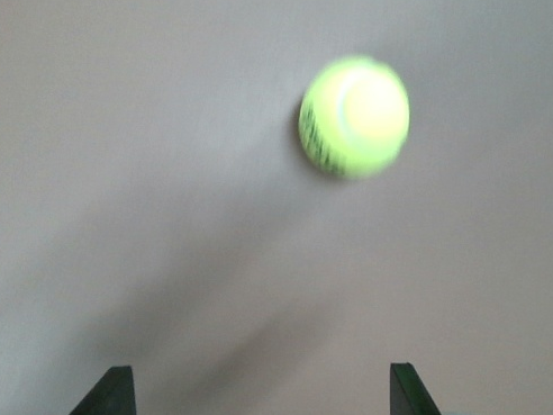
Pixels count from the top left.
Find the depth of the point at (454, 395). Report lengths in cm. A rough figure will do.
33 cm
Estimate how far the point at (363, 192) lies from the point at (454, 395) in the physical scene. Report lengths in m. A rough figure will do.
0.18 m
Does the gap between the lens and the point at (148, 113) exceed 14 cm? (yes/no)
Yes
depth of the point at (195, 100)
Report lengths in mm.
296 mm
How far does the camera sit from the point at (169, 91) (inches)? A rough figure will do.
12 in
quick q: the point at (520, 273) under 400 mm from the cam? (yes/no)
Yes
